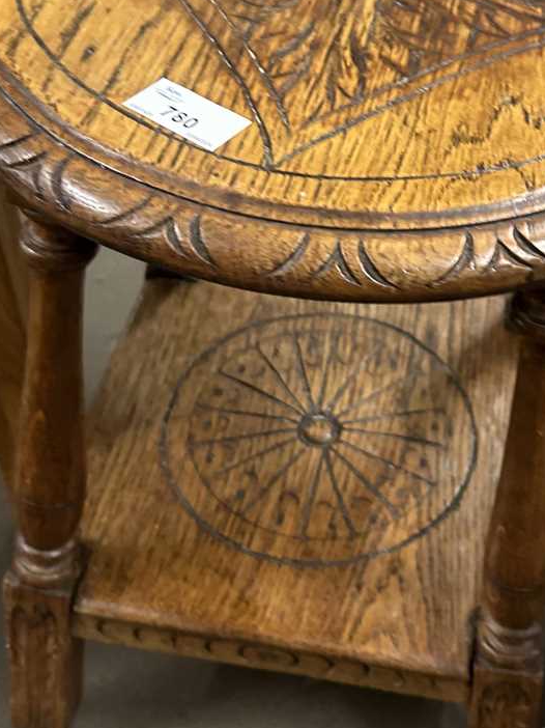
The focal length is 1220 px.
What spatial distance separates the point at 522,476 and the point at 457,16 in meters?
0.24

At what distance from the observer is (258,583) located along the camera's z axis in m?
0.77

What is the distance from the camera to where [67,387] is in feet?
2.23

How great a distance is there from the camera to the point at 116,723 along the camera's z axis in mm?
856

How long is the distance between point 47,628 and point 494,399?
34cm

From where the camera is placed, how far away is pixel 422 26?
0.58 meters

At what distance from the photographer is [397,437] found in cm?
86

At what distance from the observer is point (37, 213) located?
21.8 inches

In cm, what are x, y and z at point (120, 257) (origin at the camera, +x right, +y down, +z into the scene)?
(-15, -11, 122)

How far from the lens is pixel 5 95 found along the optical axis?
0.54 m

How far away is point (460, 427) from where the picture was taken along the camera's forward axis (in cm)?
86

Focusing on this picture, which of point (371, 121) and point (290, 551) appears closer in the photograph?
point (371, 121)

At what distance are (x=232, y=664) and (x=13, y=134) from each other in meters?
0.43

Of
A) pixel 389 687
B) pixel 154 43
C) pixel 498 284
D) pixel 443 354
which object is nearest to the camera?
pixel 498 284

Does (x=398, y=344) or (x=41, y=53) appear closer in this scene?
(x=41, y=53)

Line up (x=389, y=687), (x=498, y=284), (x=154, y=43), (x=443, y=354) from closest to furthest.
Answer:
(x=498, y=284), (x=154, y=43), (x=389, y=687), (x=443, y=354)

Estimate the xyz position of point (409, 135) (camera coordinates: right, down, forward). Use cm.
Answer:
(6, -10, 52)

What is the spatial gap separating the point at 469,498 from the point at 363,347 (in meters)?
0.16

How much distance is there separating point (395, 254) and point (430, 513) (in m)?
0.36

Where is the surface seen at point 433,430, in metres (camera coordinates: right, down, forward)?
(0.11, 0.05, 0.86)

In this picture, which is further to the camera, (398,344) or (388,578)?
(398,344)

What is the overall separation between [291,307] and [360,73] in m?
0.41

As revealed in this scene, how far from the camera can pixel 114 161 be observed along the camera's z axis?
515mm
